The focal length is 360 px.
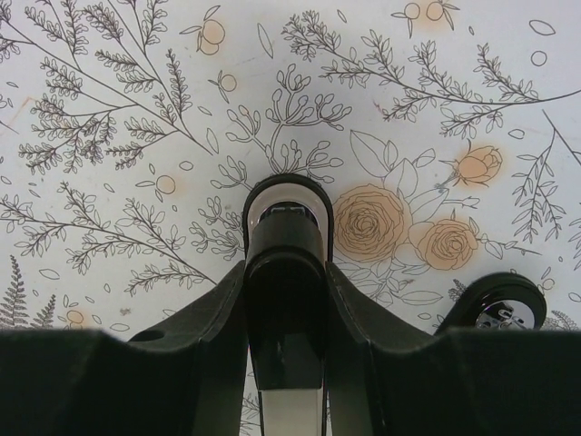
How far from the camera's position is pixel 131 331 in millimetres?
194

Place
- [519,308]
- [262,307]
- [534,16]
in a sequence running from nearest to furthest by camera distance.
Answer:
[262,307] → [534,16] → [519,308]

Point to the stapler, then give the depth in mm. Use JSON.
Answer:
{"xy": [283, 232], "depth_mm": 122}

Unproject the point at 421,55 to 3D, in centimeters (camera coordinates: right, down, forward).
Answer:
(5.4, -6.9, 14.6)

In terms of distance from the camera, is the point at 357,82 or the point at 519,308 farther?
the point at 519,308

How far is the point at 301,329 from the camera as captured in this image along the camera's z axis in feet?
0.391

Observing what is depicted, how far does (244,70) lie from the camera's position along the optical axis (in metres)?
0.150

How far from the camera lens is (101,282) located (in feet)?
0.605

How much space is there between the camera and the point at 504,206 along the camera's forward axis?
165 millimetres

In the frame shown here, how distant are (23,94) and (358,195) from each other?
0.513 feet

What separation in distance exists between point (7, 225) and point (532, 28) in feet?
0.832

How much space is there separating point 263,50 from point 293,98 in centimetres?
2.3

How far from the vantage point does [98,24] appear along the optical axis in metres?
0.146

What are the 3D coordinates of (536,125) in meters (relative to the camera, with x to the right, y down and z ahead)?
(0.107, -0.042, 0.153)

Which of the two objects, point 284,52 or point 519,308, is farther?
point 519,308

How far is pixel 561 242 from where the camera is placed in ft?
0.557

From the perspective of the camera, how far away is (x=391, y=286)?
0.590ft

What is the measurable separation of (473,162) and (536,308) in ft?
0.259
